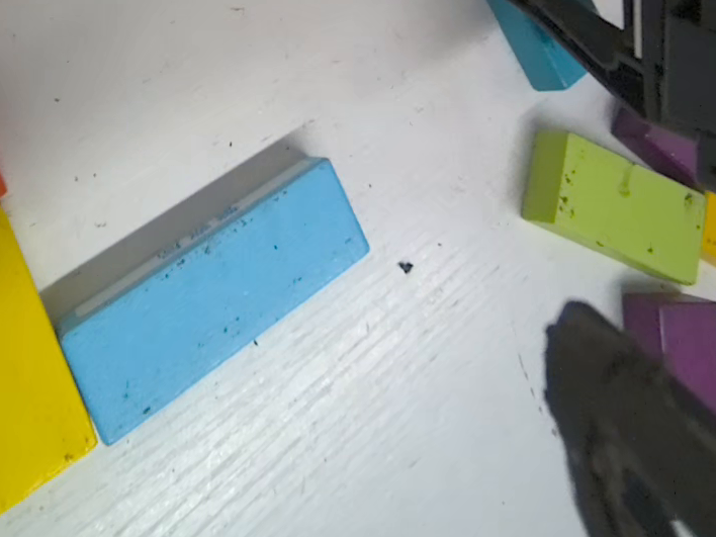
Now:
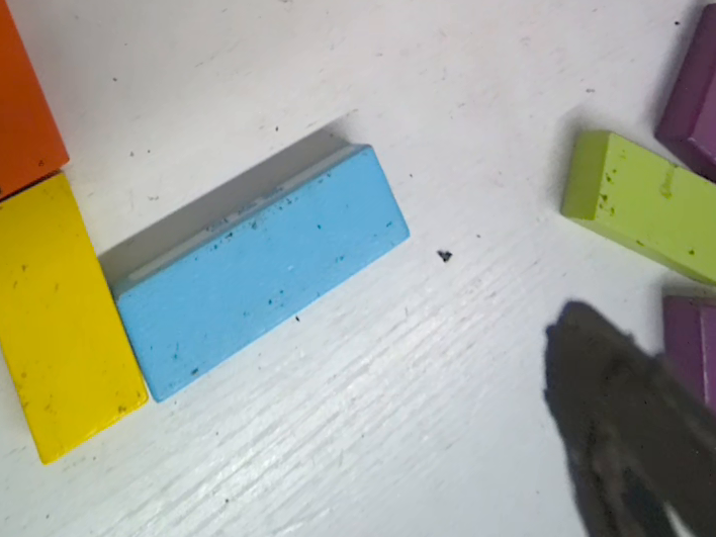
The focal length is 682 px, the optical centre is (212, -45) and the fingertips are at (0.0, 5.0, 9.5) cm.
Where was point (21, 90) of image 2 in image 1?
out of view
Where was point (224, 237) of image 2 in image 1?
[175, 264]
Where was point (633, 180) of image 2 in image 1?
[592, 180]
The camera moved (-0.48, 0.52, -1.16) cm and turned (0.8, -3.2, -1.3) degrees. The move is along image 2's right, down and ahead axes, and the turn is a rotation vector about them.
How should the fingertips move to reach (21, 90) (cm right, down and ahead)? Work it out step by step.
In image 1: out of view, so can't triangulate
Estimated depth ≈ 18.8 cm
Right of the camera ≈ -5.3 cm
Down from the camera ≈ 3.5 cm
Offset = (right, down, depth) − fingertips = (-5.3, 3.5, 18.8) − (0.0, 5.0, 9.5) = (-5.3, -1.5, 9.3) cm
Would the fingertips close on that exact spot? no
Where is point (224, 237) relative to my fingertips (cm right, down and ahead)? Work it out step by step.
In image 1: (175, 264)
Lens distortion: small
With the camera's turn undone = (175, 264) rotated by (-0.8, 3.2, 1.3) degrees = (206, 275)
Shift in y = 275 − 237 = 38 px
Pixels from centre = 275 − (-45) = 320 px
Depth = (focal length × move down − pixels from centre × move ahead) ÷ shift = (682 × 0.52 − 320 × (-1.16)) ÷ 38 = (354.64 − (-371.2)) ÷ 38 = 725.84 ÷ 38 = 19.1 cm
Right of the camera ≈ 0.3 cm
Down from the camera ≈ 7.4 cm
Offset = (right, down, depth) − fingertips = (0.3, 7.4, 19.1) − (0.0, 5.0, 9.5) = (0.3, 2.4, 9.6) cm
Would the fingertips close on that exact spot? no
